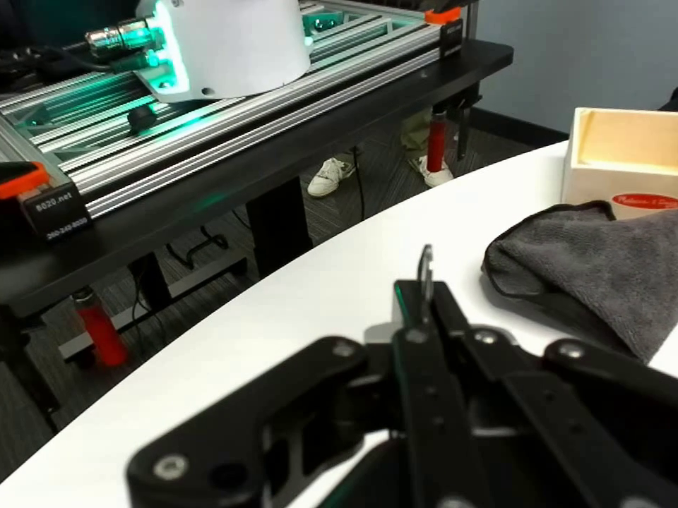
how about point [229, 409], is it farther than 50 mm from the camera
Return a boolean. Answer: true
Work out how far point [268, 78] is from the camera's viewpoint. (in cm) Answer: 48.2 cm
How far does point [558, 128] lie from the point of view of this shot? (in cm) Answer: 206.4 cm
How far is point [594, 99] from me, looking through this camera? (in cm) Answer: 189.4 cm
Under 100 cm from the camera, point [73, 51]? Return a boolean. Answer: true
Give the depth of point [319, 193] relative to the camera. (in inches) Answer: 79.5 in
